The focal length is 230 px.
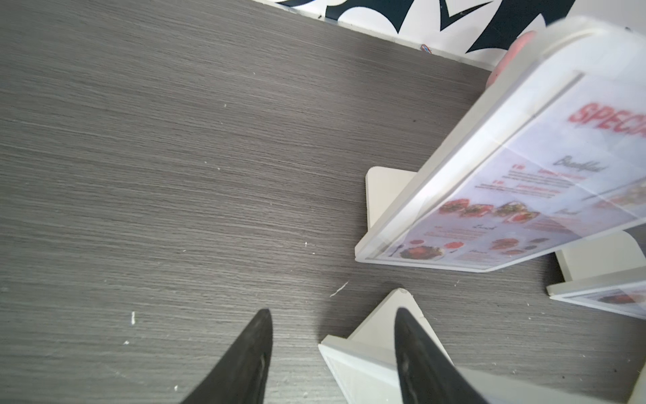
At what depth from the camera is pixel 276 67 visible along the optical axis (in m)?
0.292

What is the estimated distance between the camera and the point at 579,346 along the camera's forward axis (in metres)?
0.270

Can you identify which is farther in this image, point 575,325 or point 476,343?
point 575,325

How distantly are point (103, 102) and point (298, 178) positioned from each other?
218mm

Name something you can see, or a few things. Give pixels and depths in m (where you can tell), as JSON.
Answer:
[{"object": "bare table", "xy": [175, 175], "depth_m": 0.232}, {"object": "empty holder", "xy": [363, 367]}]

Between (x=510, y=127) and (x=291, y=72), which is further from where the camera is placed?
(x=291, y=72)

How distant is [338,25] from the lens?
12.99 inches

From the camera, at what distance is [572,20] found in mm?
65

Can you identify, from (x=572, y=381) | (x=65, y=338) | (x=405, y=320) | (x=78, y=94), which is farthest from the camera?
(x=572, y=381)

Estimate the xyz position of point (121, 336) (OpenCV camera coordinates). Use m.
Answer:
(-0.175, 0.112, 0.190)

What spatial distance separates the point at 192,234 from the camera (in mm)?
220

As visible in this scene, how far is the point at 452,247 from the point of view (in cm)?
19.6

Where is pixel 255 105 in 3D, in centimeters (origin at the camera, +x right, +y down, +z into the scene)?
(-8.9, -10.0, 27.1)

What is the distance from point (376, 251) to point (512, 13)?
0.393 m

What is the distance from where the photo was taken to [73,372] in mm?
179

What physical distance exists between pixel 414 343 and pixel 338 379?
0.573 feet

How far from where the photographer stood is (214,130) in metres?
0.253

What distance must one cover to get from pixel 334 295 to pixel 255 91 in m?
0.240
